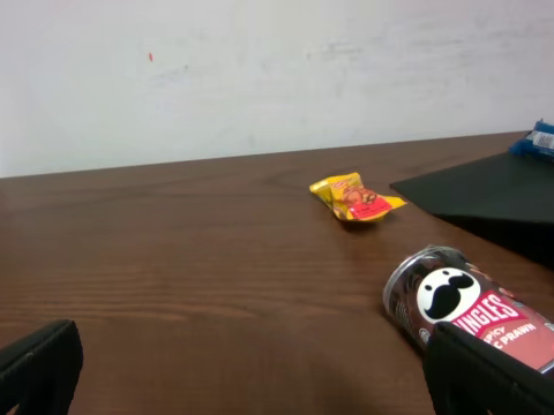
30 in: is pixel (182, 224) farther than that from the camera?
No

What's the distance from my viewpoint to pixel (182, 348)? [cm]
It's about 29.3 cm away.

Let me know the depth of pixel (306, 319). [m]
About 0.312 m from the camera.

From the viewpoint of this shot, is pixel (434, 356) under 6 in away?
Yes

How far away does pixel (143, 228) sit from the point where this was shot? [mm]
449 mm or so.

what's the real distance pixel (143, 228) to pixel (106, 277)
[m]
That's roughly 0.087 m.

